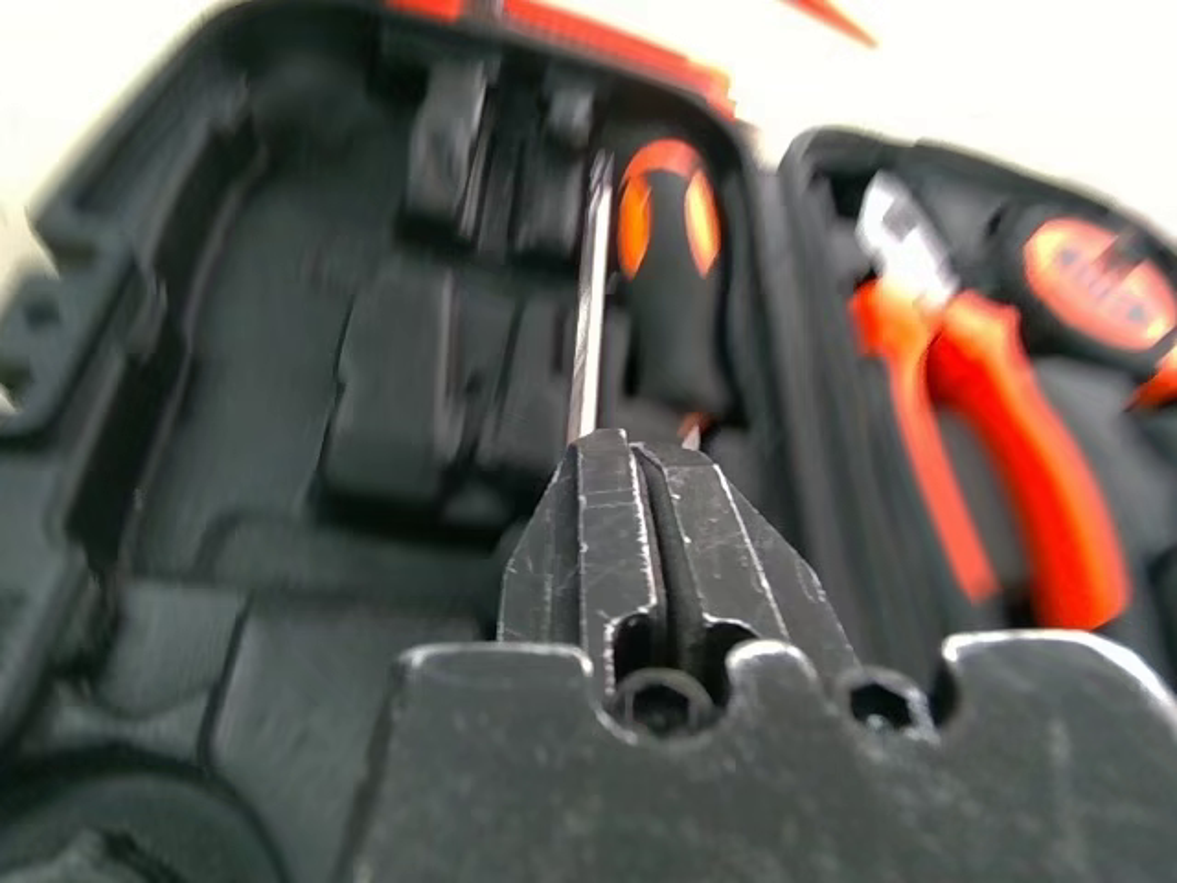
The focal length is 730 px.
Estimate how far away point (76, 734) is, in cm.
8.7
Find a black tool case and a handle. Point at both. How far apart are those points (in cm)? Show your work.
Black tool case: at (341, 626), depth ≈ 10.3 cm
Handle: at (979, 366), depth ≈ 16.9 cm
Gap across the image ≈ 13.4 cm
Depth gap = 16.9 − 10.3 = 6.6 cm
Distance = √(gap across the image² + depth gap²) = √(13.4² + 6.6²) = 14.9 cm
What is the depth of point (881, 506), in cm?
13.6
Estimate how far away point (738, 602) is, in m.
0.06
